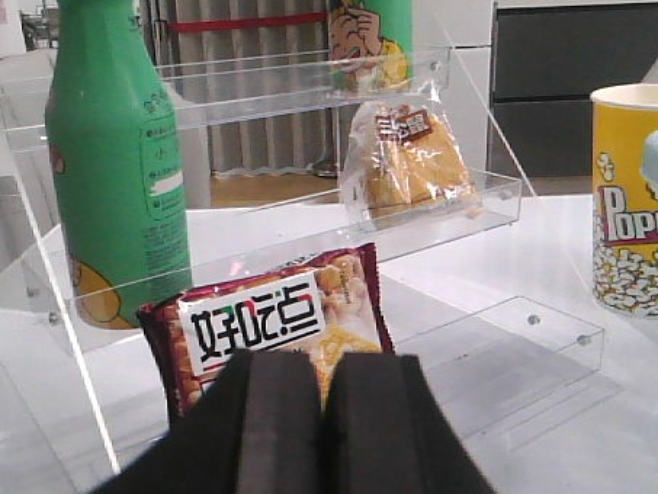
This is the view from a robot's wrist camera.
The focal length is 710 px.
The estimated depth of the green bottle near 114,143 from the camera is 13.8 in.
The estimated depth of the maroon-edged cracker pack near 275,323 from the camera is 14.7 in.
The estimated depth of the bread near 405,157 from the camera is 19.9 in.
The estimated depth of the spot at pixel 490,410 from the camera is 18.9 in.
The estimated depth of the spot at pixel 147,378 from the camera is 21.1 in.
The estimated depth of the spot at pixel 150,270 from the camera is 14.9 in.
